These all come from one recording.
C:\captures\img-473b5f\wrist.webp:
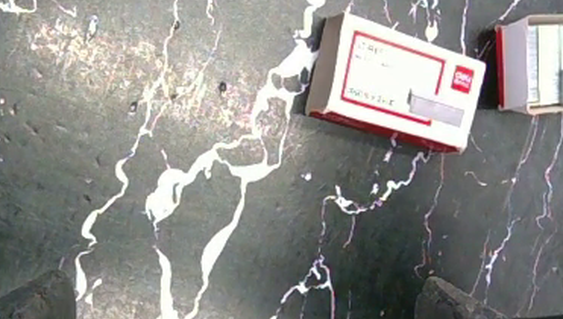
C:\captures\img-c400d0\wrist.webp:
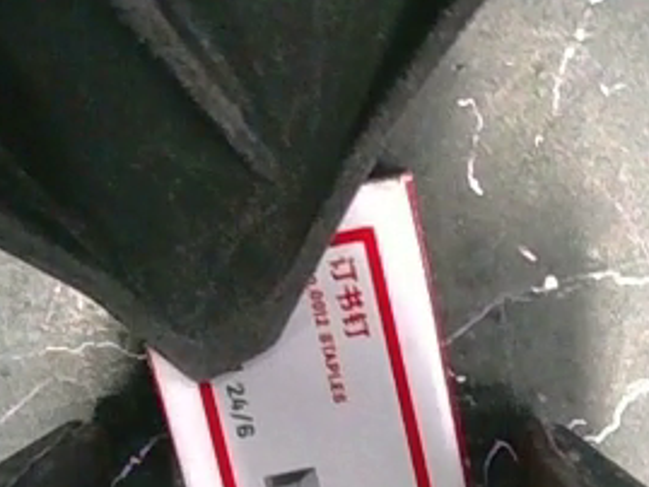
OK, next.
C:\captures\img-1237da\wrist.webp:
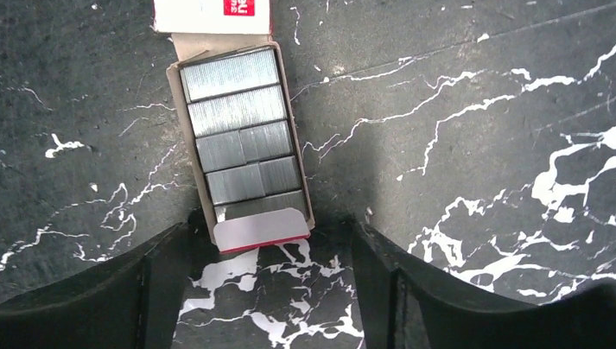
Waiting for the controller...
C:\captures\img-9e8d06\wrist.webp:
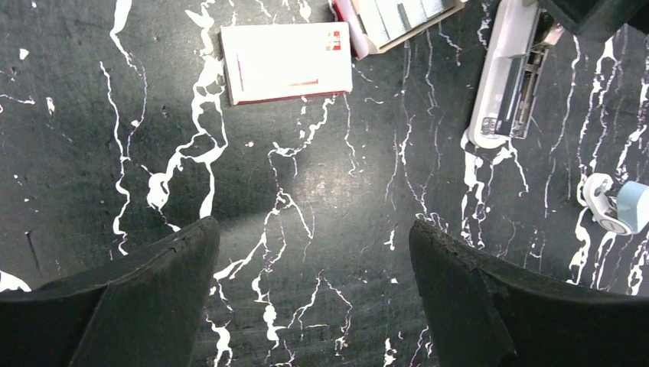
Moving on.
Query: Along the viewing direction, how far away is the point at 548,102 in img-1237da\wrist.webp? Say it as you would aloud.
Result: fifteen centimetres
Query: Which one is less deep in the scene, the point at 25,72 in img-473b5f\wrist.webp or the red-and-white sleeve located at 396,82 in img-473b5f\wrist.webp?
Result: the point at 25,72 in img-473b5f\wrist.webp
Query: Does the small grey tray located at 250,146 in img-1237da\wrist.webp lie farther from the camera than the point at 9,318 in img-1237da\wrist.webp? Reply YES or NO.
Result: YES
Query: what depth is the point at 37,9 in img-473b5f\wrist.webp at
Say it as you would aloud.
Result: twenty-two centimetres
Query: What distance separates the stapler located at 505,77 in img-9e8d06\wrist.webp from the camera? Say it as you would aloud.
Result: twenty-two centimetres
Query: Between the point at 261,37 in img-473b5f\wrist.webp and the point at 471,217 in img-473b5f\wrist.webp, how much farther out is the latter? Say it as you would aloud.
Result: five centimetres
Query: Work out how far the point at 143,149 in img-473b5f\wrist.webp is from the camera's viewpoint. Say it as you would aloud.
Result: twenty-three centimetres
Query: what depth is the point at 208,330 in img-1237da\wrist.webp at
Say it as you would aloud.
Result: sixteen centimetres
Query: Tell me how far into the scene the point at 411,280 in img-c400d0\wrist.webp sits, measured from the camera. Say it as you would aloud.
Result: thirteen centimetres
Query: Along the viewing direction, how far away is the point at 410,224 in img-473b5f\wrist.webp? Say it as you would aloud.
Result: twenty-eight centimetres
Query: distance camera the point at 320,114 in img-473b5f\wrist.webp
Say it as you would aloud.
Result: twenty-five centimetres
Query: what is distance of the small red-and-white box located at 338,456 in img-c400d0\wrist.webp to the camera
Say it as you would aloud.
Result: fourteen centimetres
